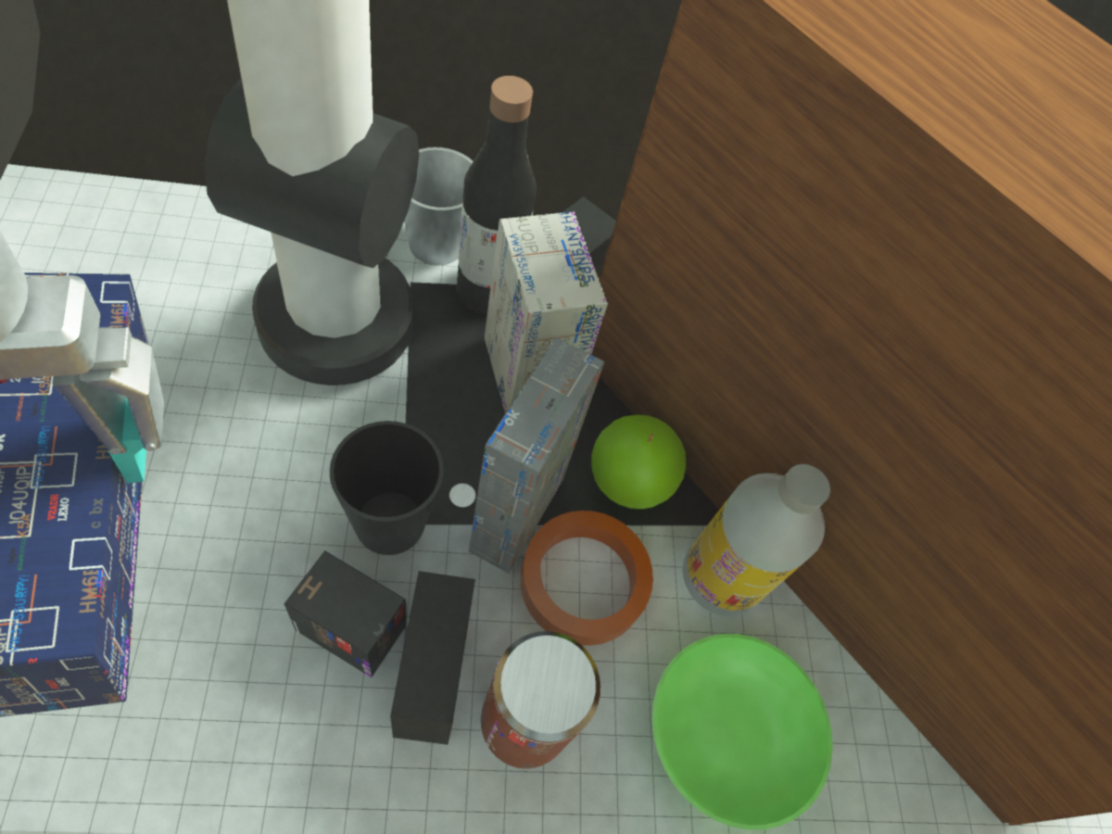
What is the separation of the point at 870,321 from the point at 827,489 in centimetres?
11.9

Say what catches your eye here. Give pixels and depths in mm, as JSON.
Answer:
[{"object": "coin", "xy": [462, 496], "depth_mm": 690}, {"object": "bowl", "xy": [742, 731], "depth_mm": 626}]

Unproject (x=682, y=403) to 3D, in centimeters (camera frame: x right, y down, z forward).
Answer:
(10.4, -1.1, 68.5)

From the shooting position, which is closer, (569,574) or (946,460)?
(946,460)

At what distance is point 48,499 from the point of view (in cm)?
38.1

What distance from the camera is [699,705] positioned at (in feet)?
2.07

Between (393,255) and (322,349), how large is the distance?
15.2cm

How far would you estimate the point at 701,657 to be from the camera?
25.08 inches

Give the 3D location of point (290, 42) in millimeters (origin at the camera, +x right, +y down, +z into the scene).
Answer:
(-150, -212, 471)

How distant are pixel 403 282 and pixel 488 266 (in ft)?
0.27

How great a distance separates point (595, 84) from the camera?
3.439 feet

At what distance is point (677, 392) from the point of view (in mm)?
682

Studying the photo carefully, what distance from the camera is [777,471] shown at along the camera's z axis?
2.062ft

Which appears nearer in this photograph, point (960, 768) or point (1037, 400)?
point (1037, 400)

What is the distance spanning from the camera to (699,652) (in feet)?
2.08

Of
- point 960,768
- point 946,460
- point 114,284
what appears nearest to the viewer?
point 114,284

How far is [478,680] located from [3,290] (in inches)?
16.74

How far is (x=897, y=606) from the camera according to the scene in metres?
0.59
